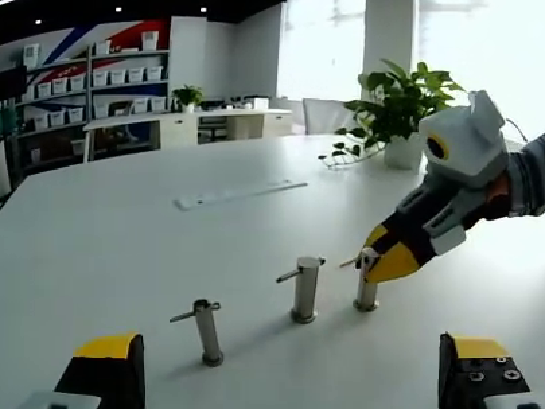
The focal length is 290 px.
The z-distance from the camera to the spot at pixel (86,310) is 24.6 centimetres.
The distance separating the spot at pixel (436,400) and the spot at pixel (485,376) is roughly 15.4 centimetres.
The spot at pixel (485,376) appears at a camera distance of 6.1 centimetres.
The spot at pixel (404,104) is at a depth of 77.0 centimetres.
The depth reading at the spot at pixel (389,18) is 233.3 centimetres.
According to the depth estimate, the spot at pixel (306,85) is 383.5 centimetres from the camera.
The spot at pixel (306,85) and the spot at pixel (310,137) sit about 288.2 centimetres from each other.
